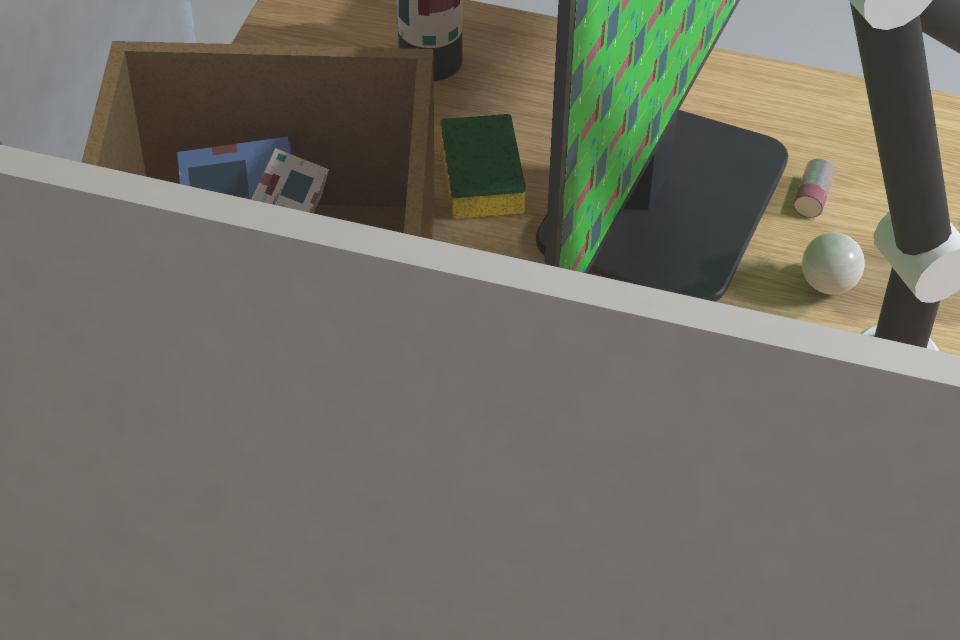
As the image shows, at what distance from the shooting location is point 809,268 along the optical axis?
151.5 centimetres

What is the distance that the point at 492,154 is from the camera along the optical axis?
5.263 feet

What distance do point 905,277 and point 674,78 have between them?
0.26 metres

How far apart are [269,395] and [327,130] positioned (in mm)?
534

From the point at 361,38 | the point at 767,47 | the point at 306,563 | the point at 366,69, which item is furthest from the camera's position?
the point at 767,47

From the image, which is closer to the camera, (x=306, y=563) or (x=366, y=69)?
(x=306, y=563)

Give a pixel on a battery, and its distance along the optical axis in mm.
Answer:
(814,188), 1588 mm

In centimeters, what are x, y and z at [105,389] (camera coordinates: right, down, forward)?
(-22.1, 4.1, 108.4)

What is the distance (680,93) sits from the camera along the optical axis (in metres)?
1.51

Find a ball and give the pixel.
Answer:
[833,263]

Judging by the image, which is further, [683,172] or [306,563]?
[683,172]

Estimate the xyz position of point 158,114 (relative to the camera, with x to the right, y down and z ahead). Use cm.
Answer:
(-26.7, -17.1, 152.8)

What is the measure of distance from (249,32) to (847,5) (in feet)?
5.23

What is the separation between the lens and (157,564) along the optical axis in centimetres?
121.2

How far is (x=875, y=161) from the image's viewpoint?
1.65 metres

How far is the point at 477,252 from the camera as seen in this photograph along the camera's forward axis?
0.93m

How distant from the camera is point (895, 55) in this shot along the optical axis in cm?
116.1

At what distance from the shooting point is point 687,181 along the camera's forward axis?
1615 mm

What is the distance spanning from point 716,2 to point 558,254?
35.3 cm
